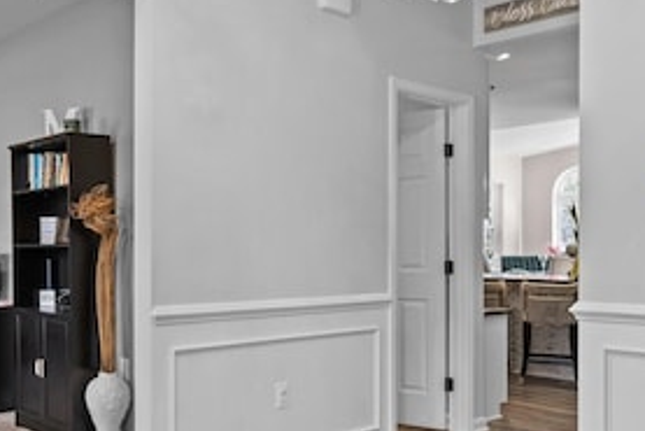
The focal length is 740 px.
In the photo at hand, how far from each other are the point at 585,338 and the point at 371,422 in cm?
122

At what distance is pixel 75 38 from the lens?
481cm

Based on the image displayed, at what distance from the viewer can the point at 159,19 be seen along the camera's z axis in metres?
3.15

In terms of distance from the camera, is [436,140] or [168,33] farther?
[436,140]

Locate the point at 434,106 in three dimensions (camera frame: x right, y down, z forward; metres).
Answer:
(0.68, -0.69, 5.00)

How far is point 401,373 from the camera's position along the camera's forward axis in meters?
5.15

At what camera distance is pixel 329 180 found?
3953 mm

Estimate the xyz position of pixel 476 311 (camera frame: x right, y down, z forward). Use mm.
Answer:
(951, 621, 4981)

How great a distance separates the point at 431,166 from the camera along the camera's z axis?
5.10m

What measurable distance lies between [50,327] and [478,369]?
2.77m

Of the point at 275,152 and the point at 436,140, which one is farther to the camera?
the point at 436,140

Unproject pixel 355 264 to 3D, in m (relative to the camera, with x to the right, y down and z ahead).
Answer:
(0.16, 0.27, 4.09)

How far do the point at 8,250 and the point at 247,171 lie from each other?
2825 millimetres

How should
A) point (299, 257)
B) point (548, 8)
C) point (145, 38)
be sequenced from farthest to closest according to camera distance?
point (548, 8)
point (299, 257)
point (145, 38)

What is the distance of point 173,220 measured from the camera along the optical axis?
10.4 ft

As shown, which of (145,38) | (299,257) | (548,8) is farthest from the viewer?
(548,8)

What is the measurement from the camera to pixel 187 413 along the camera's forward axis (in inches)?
126

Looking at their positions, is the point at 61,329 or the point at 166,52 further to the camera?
the point at 61,329

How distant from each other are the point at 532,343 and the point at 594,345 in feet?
14.7

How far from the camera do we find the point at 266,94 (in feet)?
11.9

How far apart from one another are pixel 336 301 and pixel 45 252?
2.20m

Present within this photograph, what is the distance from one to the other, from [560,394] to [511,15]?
3226 mm

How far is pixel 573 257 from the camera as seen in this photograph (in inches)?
367
